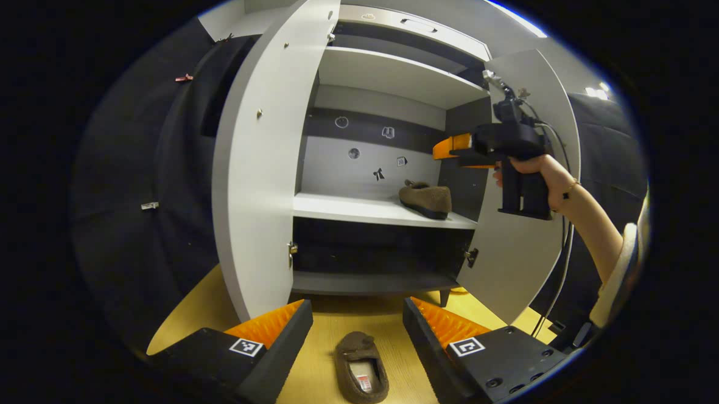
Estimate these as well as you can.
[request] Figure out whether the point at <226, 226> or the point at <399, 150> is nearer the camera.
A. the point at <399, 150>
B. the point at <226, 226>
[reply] B
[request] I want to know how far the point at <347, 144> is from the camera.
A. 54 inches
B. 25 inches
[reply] B
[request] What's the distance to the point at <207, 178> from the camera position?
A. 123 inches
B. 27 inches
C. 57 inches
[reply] B
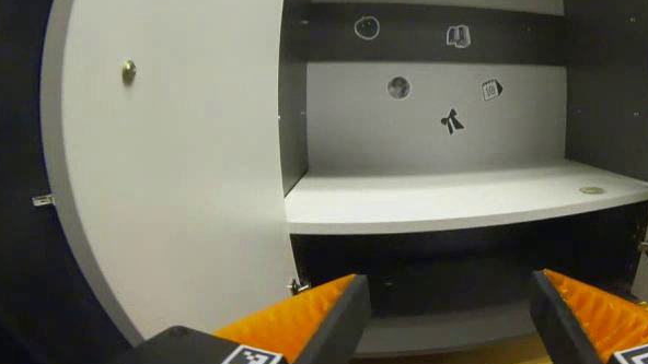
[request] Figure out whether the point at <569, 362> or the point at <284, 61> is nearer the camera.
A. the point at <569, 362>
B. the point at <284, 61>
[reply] A
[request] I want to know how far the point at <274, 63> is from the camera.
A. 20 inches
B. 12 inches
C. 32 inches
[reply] B
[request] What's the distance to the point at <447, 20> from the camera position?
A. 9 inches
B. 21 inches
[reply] B
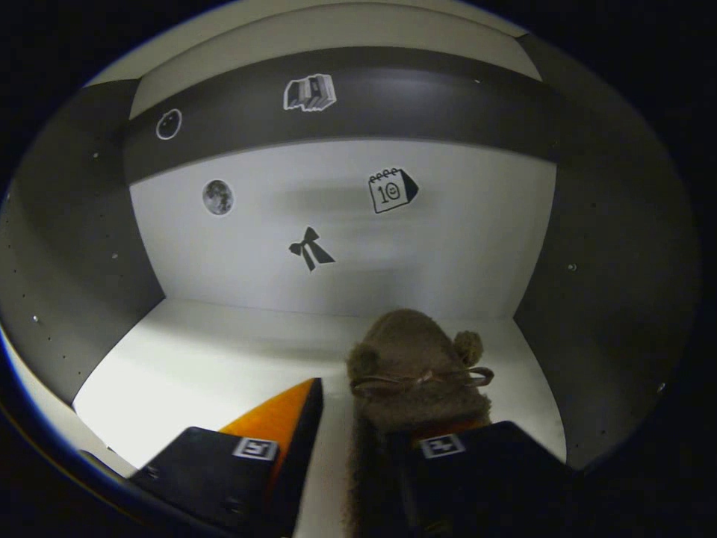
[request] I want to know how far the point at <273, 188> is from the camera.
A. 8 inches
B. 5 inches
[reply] A
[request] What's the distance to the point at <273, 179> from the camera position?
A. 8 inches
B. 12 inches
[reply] A
